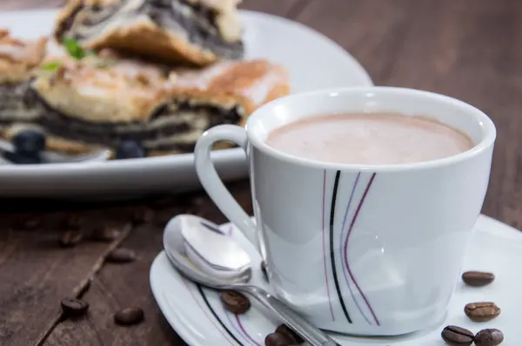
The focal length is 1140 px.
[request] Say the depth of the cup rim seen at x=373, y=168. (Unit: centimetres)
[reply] 34.0 centimetres.
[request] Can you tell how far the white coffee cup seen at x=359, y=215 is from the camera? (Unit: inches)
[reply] 13.7 inches.
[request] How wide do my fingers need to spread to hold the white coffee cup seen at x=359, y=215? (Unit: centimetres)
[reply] 8.8 centimetres.
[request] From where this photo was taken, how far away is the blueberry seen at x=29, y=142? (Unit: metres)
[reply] 0.551 metres.
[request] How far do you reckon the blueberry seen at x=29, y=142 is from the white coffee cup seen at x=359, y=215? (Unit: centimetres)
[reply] 25.0 centimetres.
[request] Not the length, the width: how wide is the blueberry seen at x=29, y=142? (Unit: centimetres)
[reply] 1.1 centimetres.
